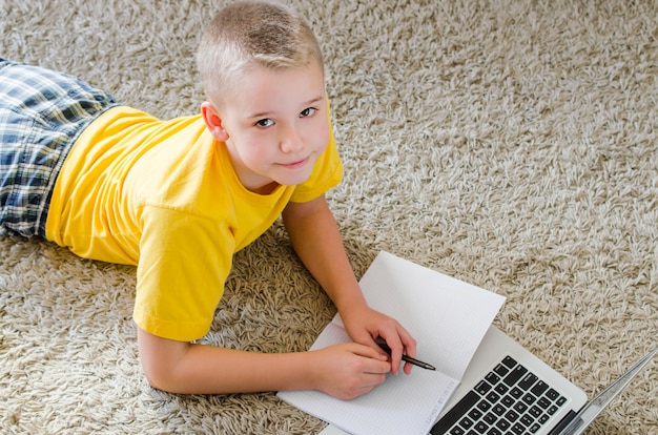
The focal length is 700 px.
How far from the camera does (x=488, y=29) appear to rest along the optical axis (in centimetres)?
156

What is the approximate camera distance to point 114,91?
1425mm

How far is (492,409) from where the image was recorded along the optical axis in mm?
981

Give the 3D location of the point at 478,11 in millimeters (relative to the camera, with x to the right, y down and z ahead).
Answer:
(341, -471, 1591)

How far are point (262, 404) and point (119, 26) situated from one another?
0.94 m

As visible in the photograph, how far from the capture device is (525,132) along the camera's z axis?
140 cm

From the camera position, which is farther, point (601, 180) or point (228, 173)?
point (601, 180)

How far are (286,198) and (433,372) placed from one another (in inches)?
13.2

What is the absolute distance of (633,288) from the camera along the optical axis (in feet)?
3.86

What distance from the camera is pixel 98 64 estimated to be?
1469 mm

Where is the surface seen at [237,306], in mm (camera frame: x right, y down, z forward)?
(-149, 144, 1128)

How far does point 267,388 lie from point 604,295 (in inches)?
23.0

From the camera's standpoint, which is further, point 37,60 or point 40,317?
point 37,60

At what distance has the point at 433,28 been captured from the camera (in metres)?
1.56

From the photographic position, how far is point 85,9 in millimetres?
1563

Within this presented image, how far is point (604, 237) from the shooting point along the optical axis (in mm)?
1235

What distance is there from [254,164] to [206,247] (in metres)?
0.13

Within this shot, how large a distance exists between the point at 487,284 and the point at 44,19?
1.11m

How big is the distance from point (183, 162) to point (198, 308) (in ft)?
0.64

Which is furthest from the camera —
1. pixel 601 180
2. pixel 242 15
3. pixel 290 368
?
pixel 601 180

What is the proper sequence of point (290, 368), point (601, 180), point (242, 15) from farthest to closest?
1. point (601, 180)
2. point (290, 368)
3. point (242, 15)

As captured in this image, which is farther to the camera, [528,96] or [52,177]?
[528,96]

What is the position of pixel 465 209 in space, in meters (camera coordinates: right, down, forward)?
(0.25, -0.01, 1.27)
